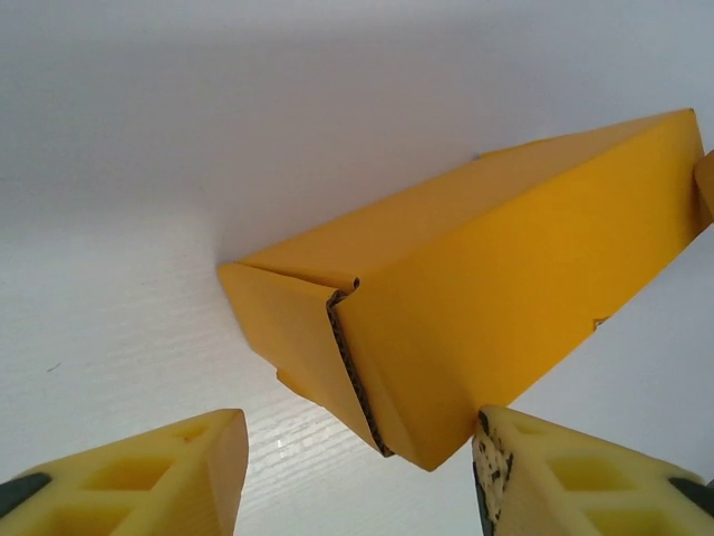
how far away is point (444,60) from the camera in this shot
Round it. around 22 cm
how far away is point (241,210) from the camera in this shot
Round it. around 18 cm
how far away is point (586,411) from the camera in this shot
Round it. around 30 cm
how far away is point (222,305) from the camera in this shot
Round it. around 18 cm
how far away is point (215,134) from the camera in this shot
Round it. around 17 cm
how far away is point (66,488) from the camera in this shot
Round it. around 6 cm
How far into the scene is point (368,388), counting from the camera? Round it. around 10 cm
Any idea how far point (66,488) is from point (241,210)? Round it. around 13 cm
